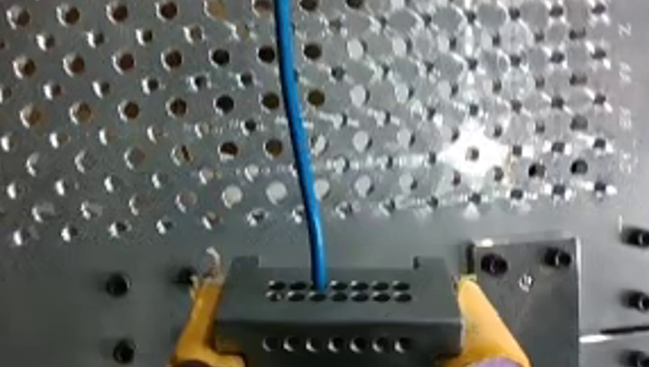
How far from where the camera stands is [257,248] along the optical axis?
306mm

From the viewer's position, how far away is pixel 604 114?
0.32 meters

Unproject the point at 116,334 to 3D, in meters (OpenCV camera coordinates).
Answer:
(-0.092, 0.067, 0.303)

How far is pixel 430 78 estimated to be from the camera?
306mm

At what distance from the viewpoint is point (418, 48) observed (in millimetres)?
304

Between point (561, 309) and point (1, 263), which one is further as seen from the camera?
point (561, 309)

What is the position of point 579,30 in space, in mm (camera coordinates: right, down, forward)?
(115, -69, 312)

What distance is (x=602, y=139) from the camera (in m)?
0.32

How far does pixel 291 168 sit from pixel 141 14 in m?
0.09

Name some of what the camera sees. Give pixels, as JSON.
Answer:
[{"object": "blue cable", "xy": [291, 123]}, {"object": "grey connector", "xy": [336, 311]}]

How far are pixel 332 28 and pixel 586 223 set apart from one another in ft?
0.49

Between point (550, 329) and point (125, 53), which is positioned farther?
point (550, 329)

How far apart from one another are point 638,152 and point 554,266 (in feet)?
0.22

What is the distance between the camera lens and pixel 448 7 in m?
0.30

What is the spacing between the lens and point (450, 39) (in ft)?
1.01

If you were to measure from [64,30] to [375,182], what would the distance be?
0.15m

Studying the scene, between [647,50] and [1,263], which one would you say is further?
[647,50]

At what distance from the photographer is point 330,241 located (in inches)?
12.16
